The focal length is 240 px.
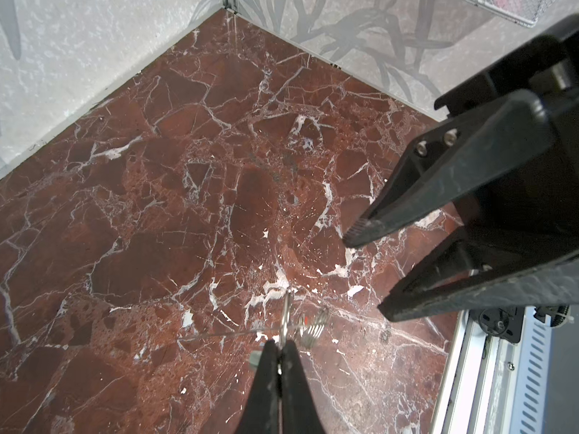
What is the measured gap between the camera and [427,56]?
1.726 ft

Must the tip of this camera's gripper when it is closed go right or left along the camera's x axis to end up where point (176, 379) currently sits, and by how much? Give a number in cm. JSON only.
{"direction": "left", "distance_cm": 13.8}

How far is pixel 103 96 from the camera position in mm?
453

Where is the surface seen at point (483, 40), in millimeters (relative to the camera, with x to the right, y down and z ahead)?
(362, -309, 467)

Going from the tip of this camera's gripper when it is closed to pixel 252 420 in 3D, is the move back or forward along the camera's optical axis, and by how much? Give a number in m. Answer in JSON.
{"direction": "back", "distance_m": 0.035}

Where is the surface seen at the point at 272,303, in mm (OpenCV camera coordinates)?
(-25, 117, 350)

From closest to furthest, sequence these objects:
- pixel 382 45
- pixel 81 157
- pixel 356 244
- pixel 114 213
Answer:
pixel 356 244
pixel 114 213
pixel 81 157
pixel 382 45

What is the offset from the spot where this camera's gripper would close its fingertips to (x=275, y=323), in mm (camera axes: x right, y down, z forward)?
(-16, 88, 247)

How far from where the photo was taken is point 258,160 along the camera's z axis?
43.9 centimetres

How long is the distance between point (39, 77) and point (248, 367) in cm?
53.7

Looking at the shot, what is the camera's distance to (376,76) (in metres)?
0.604

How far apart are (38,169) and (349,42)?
666 mm

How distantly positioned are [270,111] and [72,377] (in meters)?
0.485

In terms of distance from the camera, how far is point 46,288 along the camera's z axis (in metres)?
0.320

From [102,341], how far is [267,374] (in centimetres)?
34.6

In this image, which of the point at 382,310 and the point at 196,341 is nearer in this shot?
the point at 382,310

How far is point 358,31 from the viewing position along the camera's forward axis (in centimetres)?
55.7

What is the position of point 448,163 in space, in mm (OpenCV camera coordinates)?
(60, -19, 95)

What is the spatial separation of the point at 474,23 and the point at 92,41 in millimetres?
694

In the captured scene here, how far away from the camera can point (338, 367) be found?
1.084ft

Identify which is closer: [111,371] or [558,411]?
[111,371]

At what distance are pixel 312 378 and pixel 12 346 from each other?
37.9 centimetres

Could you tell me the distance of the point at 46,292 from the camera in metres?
0.319

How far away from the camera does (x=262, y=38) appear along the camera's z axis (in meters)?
0.569

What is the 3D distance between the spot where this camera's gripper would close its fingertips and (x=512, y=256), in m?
0.109

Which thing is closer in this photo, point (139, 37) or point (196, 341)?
point (196, 341)

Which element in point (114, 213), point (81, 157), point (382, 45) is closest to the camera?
point (114, 213)
